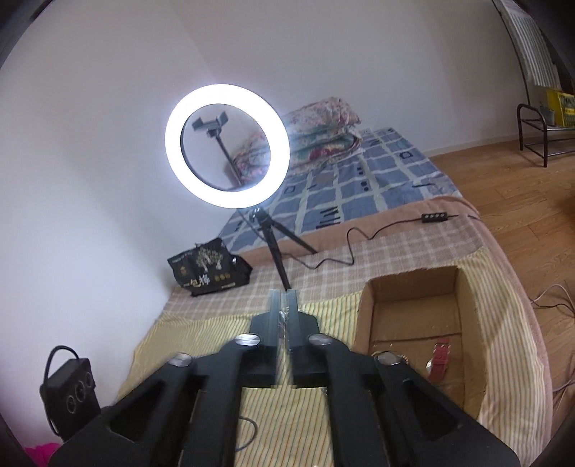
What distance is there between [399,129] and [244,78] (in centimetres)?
118.2

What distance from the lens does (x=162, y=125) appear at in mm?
830

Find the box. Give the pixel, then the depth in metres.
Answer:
[413, 283], 0.311 metres

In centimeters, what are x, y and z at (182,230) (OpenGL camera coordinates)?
(-42.5, 3.6, -86.9)

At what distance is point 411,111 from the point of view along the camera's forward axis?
1.168m

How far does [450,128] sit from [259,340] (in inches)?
72.76

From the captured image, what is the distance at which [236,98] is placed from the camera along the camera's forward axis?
0.982ft

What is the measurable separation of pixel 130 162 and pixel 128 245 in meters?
0.327

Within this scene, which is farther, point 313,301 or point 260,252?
point 260,252

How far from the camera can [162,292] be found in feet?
2.339

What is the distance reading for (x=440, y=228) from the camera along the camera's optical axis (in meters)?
0.409

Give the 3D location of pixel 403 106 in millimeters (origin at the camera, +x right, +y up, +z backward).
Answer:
(834, 921, -1170)

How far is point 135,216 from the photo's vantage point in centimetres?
66.8

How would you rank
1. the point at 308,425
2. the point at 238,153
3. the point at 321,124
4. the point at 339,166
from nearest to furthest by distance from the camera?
the point at 308,425, the point at 321,124, the point at 339,166, the point at 238,153

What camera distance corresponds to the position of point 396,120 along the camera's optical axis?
1.248 metres

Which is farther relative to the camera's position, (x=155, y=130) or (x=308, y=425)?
(x=155, y=130)

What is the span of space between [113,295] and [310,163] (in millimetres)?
1079

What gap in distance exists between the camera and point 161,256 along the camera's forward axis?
2.443 feet
